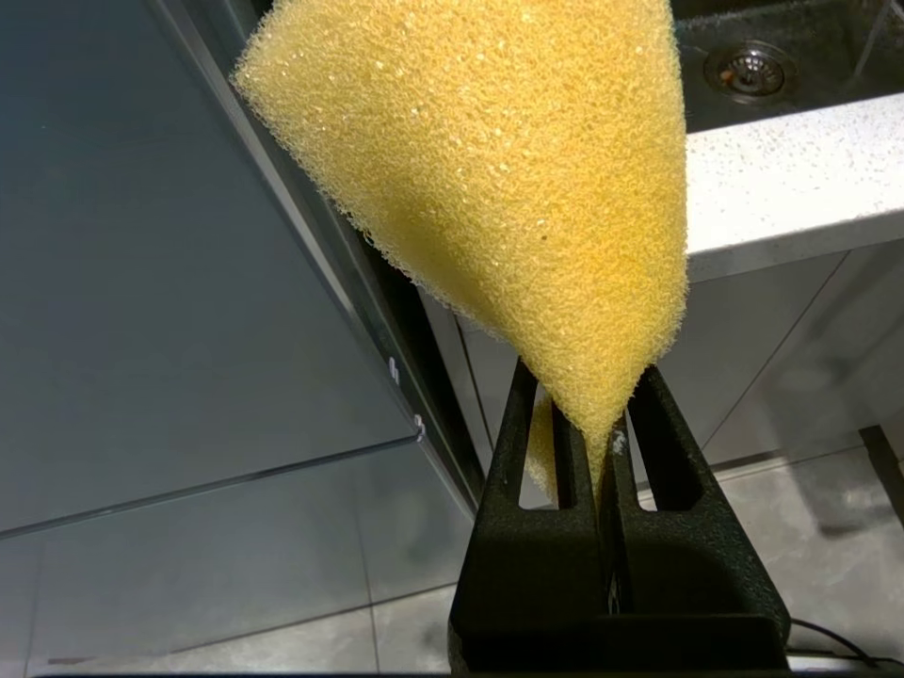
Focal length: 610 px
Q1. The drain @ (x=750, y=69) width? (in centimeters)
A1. 11.2 cm

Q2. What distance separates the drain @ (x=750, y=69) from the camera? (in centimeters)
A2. 79.1 cm

